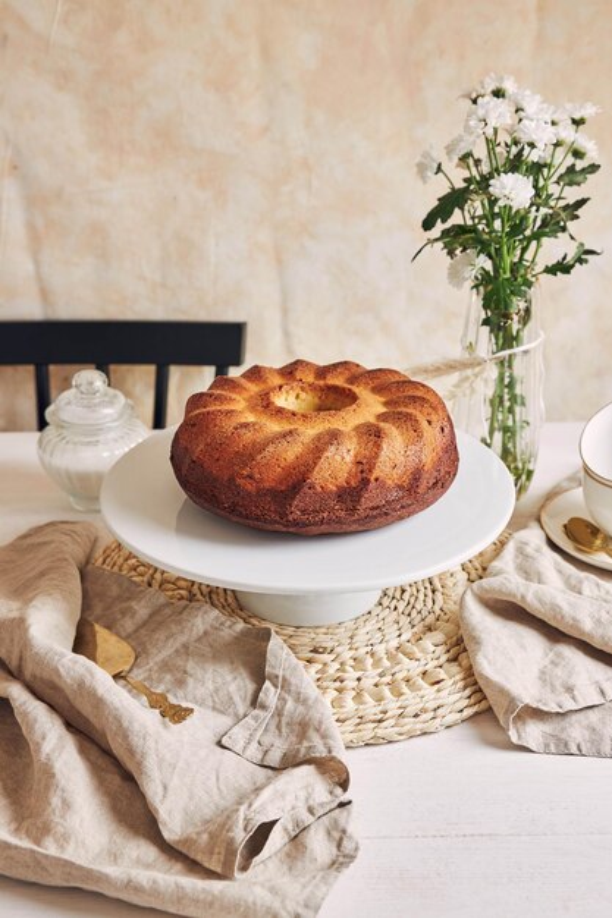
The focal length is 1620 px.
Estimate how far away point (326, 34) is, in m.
1.745
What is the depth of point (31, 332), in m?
1.822
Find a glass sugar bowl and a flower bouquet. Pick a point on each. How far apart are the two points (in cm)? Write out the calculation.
Glass sugar bowl: at (87, 436), depth ~ 153.7 cm
Flower bouquet: at (511, 233), depth ~ 142.2 cm
Offset across the image ~ 42.6 cm
Depth offset = 153.7 - 142.2 = 11.5 cm
Distance = sqrt(offset across the image**2 + depth offset**2) = sqrt(42.6**2 + 11.5**2) = 44.1 cm
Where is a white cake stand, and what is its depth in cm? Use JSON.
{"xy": [303, 559], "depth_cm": 127.3}
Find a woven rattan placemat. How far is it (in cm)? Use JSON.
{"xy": [369, 648], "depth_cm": 132.0}
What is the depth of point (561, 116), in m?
1.415
